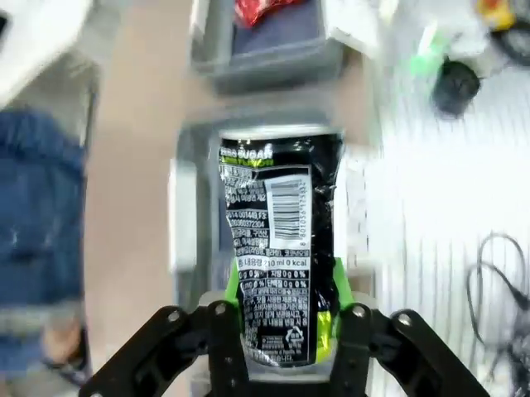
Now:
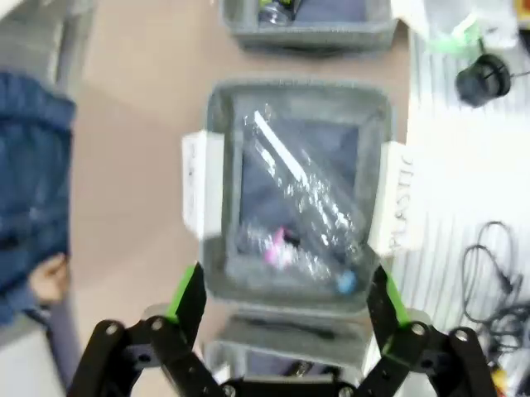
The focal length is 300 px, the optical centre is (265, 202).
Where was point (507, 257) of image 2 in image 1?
[518, 271]
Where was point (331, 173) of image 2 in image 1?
hidden
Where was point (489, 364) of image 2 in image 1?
[513, 392]
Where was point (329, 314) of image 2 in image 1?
hidden
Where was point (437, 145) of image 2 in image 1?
[420, 165]
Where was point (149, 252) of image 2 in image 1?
[141, 287]
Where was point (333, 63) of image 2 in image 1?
[292, 96]
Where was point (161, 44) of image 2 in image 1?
[151, 101]
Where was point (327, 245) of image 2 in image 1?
hidden
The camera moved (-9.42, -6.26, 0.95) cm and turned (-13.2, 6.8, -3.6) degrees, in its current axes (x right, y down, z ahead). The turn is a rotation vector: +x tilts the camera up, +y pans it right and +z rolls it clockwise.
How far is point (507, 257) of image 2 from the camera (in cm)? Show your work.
In image 1: (518, 271)
Lens distortion: too large to triangulate
Depth by eye ≈ 48.5 cm
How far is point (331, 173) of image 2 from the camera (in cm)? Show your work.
In image 1: hidden, so can't triangulate
Depth by eye ≈ 41.5 cm
